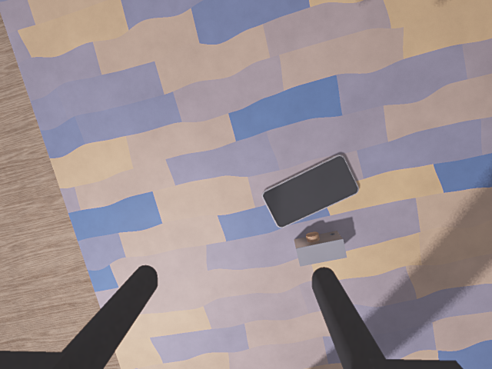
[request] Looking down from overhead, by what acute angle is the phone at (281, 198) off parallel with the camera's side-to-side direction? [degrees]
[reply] 27
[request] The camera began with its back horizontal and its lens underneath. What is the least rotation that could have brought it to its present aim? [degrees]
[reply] 10
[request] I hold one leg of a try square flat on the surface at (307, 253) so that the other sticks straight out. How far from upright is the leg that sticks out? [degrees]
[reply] 0
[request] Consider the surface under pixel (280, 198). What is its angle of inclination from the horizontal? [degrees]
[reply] 0
